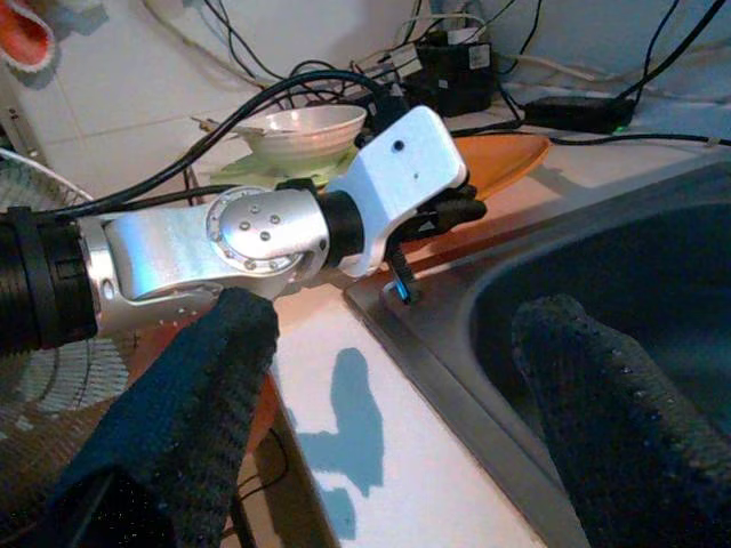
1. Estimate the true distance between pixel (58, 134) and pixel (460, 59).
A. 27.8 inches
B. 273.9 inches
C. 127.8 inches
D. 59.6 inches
A.
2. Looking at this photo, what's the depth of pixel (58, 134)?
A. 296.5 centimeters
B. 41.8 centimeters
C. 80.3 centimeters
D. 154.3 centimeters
C.
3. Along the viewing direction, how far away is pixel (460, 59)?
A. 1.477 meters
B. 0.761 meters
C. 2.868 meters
B.
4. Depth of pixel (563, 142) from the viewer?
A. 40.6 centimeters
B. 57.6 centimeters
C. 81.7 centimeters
B.
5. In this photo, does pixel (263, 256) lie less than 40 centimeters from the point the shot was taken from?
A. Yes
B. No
A.
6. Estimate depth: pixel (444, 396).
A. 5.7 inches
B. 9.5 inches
B.
